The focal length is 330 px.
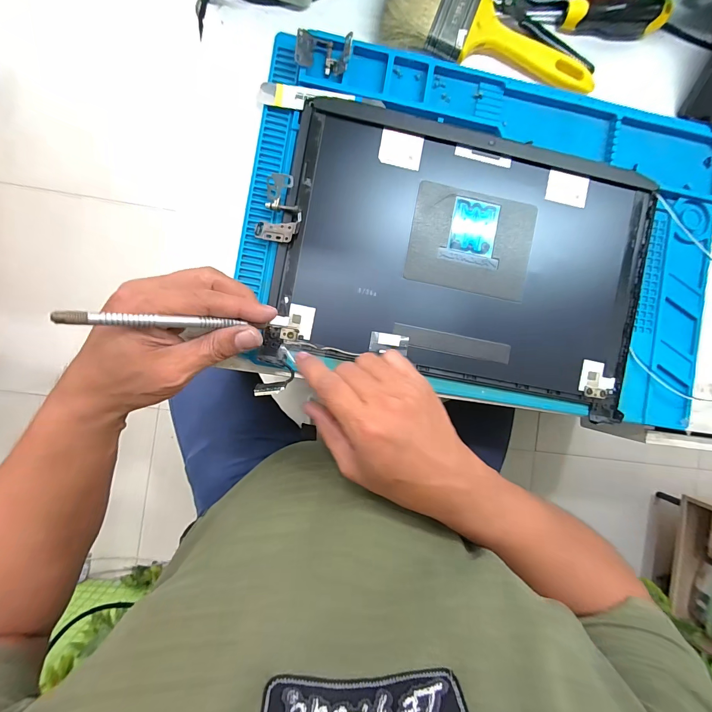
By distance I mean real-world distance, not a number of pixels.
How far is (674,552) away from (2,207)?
2.30 meters

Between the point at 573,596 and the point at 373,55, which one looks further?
the point at 373,55

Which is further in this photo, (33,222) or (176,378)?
(33,222)

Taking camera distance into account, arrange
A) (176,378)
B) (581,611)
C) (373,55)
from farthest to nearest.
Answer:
(373,55) → (581,611) → (176,378)

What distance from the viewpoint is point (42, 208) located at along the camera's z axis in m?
1.03

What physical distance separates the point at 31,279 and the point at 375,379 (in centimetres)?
134.3

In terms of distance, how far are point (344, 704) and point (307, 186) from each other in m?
0.36

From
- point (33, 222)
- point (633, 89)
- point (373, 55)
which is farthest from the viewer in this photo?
point (33, 222)

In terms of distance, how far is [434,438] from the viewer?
0.800 feet

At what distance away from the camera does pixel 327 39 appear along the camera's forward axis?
31.4 cm

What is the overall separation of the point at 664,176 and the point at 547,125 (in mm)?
142

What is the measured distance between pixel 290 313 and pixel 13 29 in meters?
1.60

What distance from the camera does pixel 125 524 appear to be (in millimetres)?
1007

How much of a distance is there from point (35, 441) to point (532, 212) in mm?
469

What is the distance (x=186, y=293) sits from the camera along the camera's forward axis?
22.9 centimetres

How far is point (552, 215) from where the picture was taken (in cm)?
33.5

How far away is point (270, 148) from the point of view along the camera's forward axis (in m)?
0.32

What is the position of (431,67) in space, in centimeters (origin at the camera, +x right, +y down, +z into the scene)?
(7.3, -28.1, 32.5)

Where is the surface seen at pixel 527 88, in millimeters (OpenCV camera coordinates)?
(174, -271, 338)

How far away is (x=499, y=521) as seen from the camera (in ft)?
0.84

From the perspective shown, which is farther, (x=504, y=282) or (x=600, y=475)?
(x=600, y=475)

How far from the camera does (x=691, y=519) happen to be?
3.367ft

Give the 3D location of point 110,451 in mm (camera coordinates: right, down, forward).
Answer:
(-202, 79, 274)
